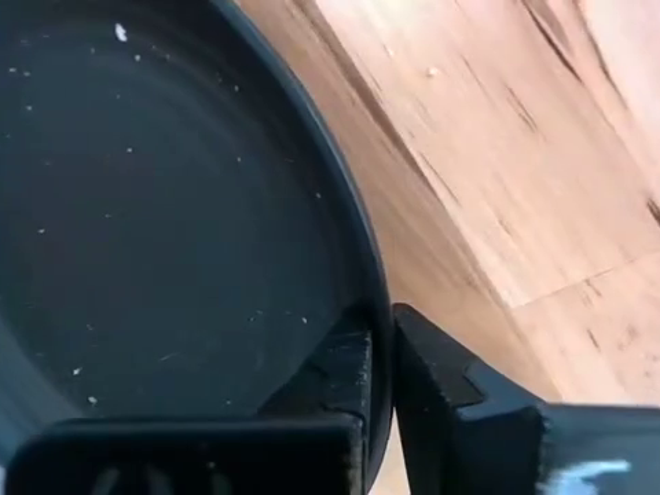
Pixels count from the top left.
<question>distance camera the spot at pixel column 410, row 250
A) 6.4 cm
B) 2.0 cm
C) 11.4 cm
D) 3.6 cm</question>
<answer>C</answer>
<question>Camera distance of the spot at pixel column 653, row 389?
A) 6.4 cm
B) 10.4 cm</question>
<answer>B</answer>
<question>Tell me the distance between the camera and the spot at pixel column 35, row 219.
A) 23.0 cm
B) 12.6 cm</question>
<answer>B</answer>
<question>How far back from the lens is the spot at pixel column 435, row 252?
A) 4.5 cm
B) 11.2 cm
C) 7.1 cm
D) 17.6 cm</question>
<answer>B</answer>
<question>Let me check the distance from the spot at pixel column 35, row 219 to the spot at pixel column 201, row 59.
A) 13.3 cm
B) 3.4 cm
C) 6.7 cm
D) 26.3 cm</question>
<answer>C</answer>
<question>If you measured straight from the spot at pixel column 594, row 252 to the spot at pixel column 410, row 250 with a ruler, what would you get?
A) 4.2 cm
B) 9.7 cm
C) 6.4 cm</question>
<answer>A</answer>
<question>From this vantage point, how far off is the spot at pixel column 201, row 59?
A) 10.6 cm
B) 4.9 cm</question>
<answer>A</answer>
